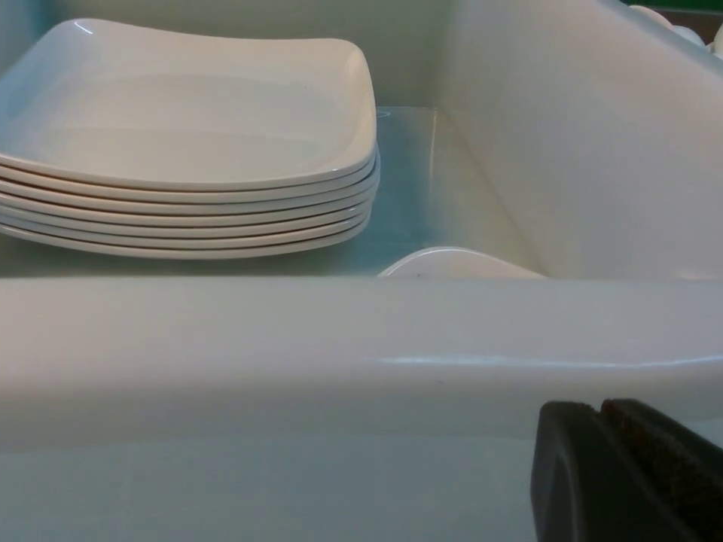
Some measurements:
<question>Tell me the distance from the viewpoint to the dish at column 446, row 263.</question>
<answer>Approx. 359 mm.</answer>
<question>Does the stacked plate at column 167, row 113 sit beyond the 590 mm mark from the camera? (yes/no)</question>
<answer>No.</answer>
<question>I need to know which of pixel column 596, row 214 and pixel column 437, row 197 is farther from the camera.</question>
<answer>Pixel column 437, row 197.</answer>
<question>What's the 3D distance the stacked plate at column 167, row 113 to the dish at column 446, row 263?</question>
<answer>Approx. 221 mm.</answer>
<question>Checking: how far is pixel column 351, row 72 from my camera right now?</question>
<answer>Approx. 502 mm.</answer>
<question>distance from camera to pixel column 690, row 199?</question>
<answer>Approx. 299 mm.</answer>
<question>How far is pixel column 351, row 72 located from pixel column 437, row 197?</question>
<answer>Approx. 112 mm.</answer>
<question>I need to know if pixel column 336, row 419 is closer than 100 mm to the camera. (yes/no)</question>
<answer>No.</answer>
